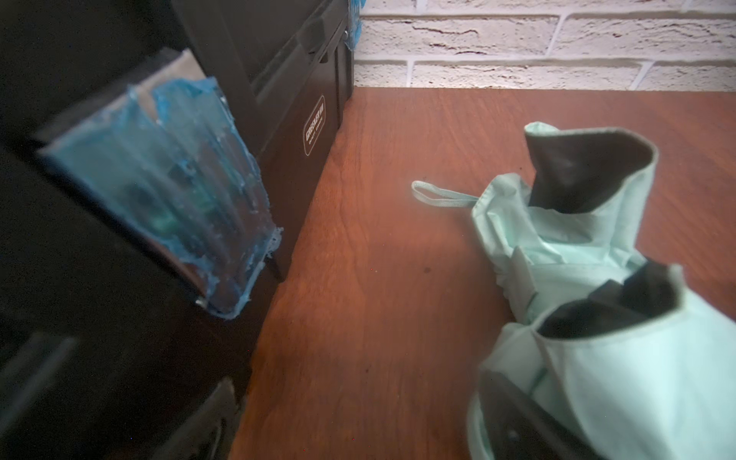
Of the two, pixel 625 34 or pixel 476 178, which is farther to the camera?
pixel 625 34

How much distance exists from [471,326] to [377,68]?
36.2cm

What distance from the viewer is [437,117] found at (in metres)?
0.306

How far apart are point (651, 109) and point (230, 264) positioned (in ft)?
1.543

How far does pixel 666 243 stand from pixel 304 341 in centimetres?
27.3

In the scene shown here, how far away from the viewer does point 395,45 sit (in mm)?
357

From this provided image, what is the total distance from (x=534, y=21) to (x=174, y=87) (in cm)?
43.4

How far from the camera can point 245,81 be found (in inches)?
3.71

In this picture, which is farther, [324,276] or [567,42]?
[567,42]

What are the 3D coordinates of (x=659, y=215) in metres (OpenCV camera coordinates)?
(0.242, -0.017, 0.210)

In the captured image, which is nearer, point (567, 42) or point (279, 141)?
point (279, 141)

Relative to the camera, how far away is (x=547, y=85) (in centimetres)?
37.4

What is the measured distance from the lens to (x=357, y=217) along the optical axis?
8.48 inches

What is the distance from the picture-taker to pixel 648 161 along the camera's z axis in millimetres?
92

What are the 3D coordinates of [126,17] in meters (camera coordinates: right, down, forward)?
(-0.058, -0.051, 0.063)

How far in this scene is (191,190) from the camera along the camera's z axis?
0.071 meters

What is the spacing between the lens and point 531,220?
5.60 inches
